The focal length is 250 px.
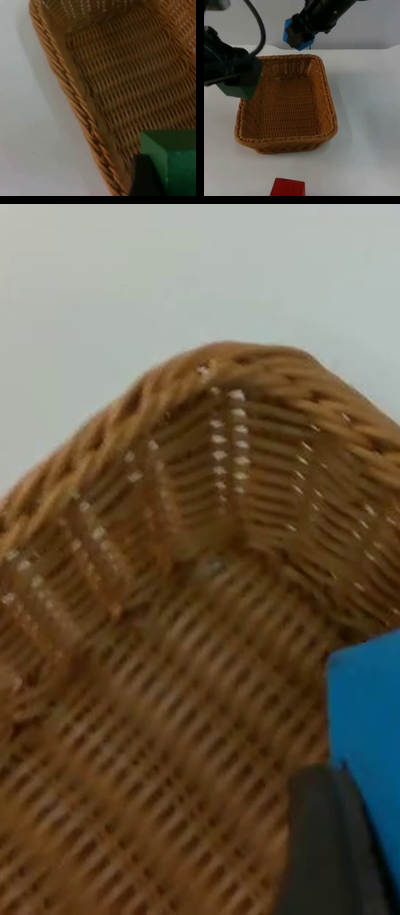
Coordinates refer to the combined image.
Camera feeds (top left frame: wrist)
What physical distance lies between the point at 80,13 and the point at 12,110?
14.6 centimetres

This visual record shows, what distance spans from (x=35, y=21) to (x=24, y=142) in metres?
0.131

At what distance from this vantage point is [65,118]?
296 millimetres

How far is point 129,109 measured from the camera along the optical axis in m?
0.294

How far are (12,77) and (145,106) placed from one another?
0.165 meters

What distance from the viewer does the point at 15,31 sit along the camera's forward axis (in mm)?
334

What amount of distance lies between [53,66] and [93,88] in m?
0.067

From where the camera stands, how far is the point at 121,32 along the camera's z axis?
1.093 feet

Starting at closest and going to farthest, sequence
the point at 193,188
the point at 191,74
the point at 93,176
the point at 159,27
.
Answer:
the point at 193,188
the point at 93,176
the point at 191,74
the point at 159,27

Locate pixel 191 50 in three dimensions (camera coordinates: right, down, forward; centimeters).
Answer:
(11.8, -5.9, 31.6)

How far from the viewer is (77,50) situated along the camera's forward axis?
0.316 m

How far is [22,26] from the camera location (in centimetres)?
33.7

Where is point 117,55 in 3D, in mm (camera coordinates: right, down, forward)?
(25, -55, 320)

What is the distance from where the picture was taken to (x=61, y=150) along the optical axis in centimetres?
28.2

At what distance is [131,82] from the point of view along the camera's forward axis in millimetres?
308

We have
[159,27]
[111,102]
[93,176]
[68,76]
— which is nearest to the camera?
[68,76]

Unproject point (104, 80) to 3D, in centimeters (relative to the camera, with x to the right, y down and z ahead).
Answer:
(0.8, -2.2, 30.5)

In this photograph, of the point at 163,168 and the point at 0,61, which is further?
the point at 0,61

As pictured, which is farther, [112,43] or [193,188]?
[112,43]

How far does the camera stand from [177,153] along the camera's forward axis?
0.088 m

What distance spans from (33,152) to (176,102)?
0.177 m

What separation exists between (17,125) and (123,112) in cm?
12.2
